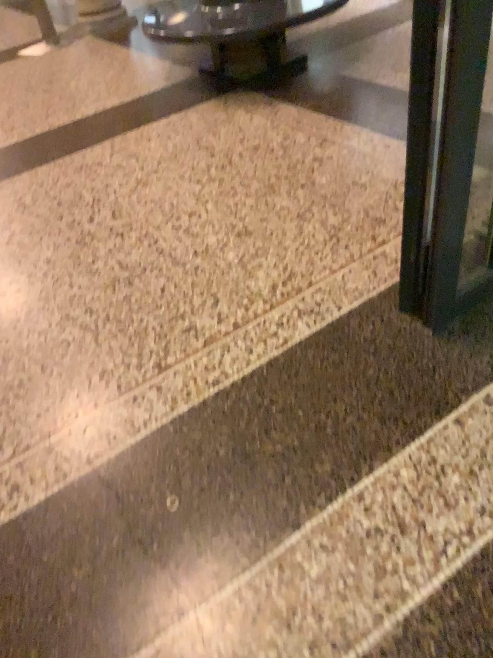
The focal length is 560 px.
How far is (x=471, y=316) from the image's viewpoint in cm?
171

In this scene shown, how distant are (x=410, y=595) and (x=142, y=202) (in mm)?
2111

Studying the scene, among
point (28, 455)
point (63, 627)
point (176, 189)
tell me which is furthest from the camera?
point (176, 189)

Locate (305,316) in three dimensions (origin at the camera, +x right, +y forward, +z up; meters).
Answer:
(0.20, 1.92, 0.04)

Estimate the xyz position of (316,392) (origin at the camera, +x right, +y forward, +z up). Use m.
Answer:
(0.21, 1.65, -0.19)

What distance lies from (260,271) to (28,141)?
2.28 m

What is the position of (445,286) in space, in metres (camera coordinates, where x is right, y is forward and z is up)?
(0.59, 1.64, 0.12)

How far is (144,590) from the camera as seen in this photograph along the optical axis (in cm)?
128

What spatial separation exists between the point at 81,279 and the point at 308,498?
1371mm

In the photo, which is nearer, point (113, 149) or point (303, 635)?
point (303, 635)

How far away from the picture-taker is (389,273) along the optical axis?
2.04 metres

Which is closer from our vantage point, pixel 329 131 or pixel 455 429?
pixel 455 429

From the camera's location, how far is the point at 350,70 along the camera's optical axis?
3.80 meters

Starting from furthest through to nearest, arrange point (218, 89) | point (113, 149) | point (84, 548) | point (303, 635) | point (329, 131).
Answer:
point (218, 89) → point (113, 149) → point (329, 131) → point (84, 548) → point (303, 635)

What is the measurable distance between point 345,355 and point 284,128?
186 cm

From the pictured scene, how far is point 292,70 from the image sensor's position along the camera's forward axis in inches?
157

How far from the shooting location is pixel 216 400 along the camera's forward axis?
1.69 metres

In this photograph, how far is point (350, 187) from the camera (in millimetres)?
2540

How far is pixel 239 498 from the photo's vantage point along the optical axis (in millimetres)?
1425

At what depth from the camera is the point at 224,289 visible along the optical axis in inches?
82.6

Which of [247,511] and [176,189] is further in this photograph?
[176,189]

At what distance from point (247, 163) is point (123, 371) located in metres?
1.49

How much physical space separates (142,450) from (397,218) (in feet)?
4.67
